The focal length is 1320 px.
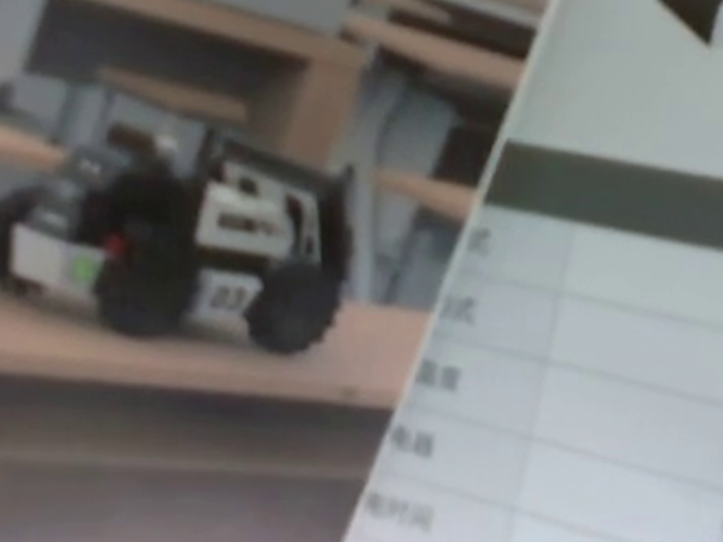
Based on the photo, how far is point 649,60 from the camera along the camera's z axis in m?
0.159

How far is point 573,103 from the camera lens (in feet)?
0.535

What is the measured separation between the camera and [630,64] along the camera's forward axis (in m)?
0.160

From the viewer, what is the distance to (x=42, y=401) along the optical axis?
17.2cm

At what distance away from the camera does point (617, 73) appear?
160mm
